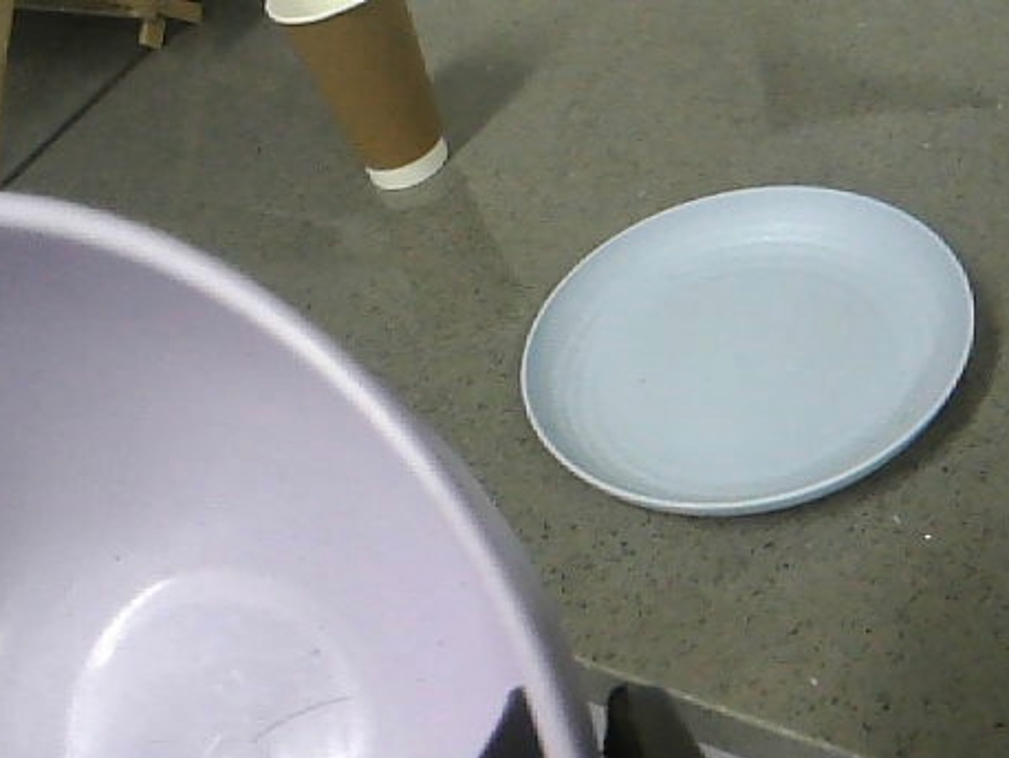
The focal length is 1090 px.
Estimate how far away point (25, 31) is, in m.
1.09
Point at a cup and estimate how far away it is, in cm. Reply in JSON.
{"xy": [360, 45], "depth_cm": 65.6}
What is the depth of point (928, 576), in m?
0.45
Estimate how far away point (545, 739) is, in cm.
9.8
